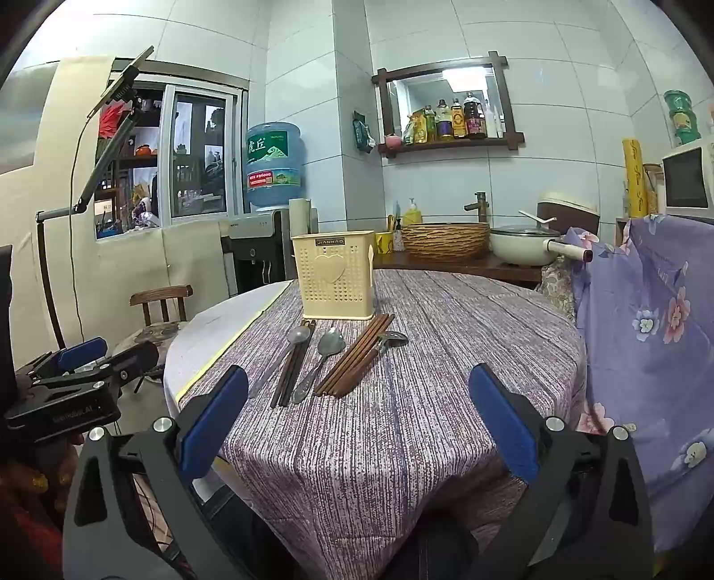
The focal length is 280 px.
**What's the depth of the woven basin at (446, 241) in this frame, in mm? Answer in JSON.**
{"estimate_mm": 959}

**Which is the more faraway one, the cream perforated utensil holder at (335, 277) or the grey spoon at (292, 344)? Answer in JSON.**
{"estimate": "cream perforated utensil holder"}

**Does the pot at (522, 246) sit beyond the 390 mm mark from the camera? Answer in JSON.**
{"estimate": true}

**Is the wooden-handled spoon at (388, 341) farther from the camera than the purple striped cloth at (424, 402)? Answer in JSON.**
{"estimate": true}

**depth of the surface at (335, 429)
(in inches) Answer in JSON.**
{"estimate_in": 8.7}

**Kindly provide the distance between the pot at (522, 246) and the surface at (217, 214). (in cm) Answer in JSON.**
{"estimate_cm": 129.9}

